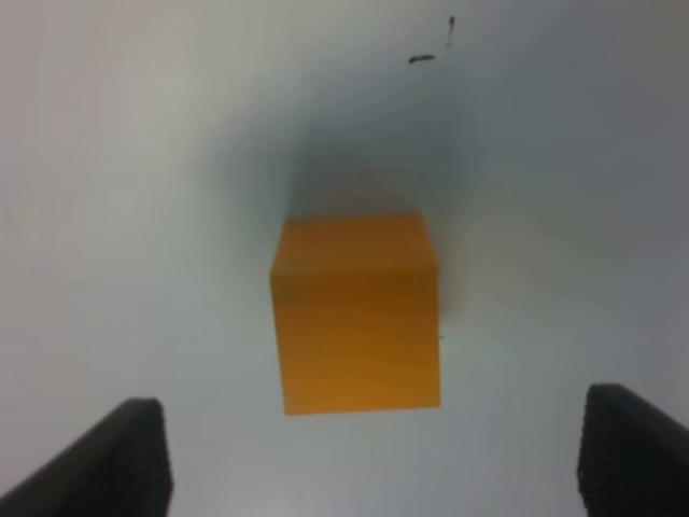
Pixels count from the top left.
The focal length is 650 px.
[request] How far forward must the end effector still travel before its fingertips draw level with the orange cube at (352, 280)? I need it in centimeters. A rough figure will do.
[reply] About 4 cm.
